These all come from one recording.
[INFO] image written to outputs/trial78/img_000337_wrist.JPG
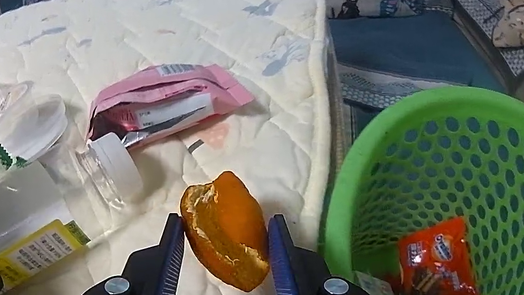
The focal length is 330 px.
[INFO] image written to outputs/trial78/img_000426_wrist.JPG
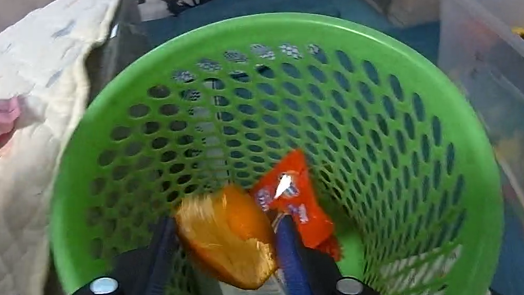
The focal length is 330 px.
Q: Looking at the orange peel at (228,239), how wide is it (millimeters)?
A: Roughly 34 mm
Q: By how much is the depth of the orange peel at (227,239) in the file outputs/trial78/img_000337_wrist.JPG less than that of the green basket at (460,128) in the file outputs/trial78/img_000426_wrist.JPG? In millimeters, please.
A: 40 mm
